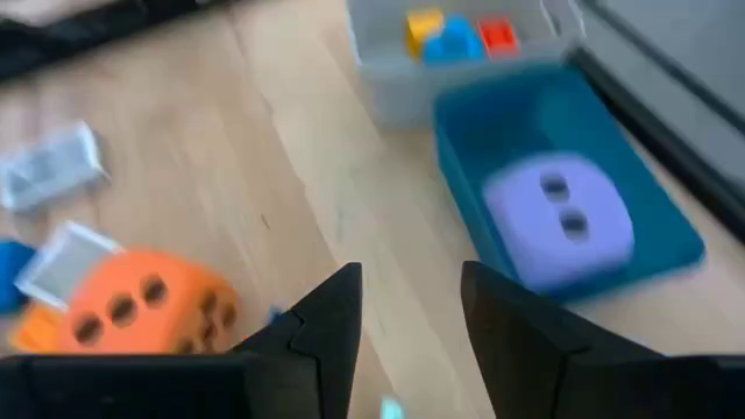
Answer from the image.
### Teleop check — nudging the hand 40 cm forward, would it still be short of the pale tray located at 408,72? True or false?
False.

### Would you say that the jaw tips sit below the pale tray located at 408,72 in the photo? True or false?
True.

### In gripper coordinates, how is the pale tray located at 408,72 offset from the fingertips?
1.6 cm to the right, 5.4 cm up and 22.5 cm forward.

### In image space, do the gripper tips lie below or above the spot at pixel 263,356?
Above.

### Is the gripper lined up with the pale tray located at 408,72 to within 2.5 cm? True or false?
False.

